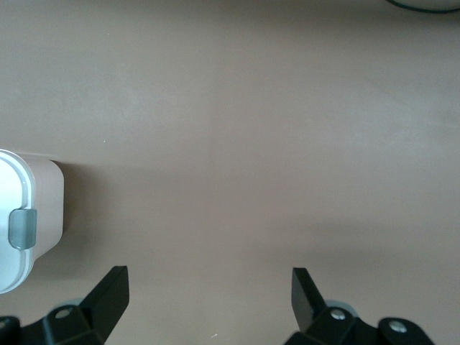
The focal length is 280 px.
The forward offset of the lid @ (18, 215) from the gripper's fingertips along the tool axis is 27.9 centimeters.
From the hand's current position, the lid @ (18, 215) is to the left.
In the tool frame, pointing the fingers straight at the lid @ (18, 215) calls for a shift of 32.9 centimeters to the left and 3.9 centimeters down.
